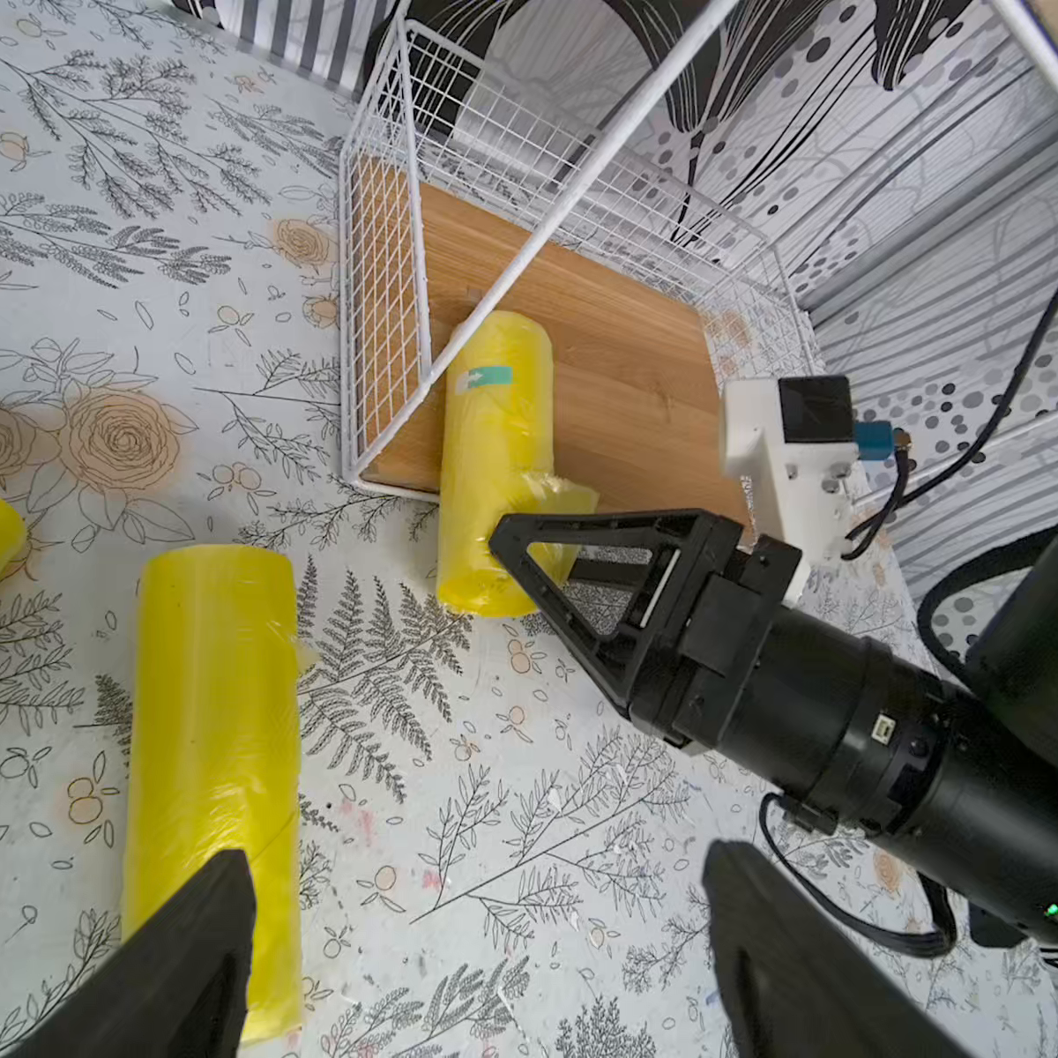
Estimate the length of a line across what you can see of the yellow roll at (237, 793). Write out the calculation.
Real size ≈ 4.8 cm
Opposite edges: (130, 794), (297, 793)
Apparent size = √((297 − 130)² + (794 − 793)²) = 167 px
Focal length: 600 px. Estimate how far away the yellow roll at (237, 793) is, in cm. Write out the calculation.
Distance from the camera = focal length × real size ÷ apparent size = 600 × 4.8 ÷ 167 = 17.2 cm
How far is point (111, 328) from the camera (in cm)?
24.6
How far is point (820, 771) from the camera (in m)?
0.19
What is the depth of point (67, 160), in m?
0.26
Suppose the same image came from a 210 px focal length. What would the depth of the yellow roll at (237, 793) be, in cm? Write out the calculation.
Distance from the camera = focal length × real size ÷ apparent size = 210 × 4.8 ÷ 167 = 6.0 cm
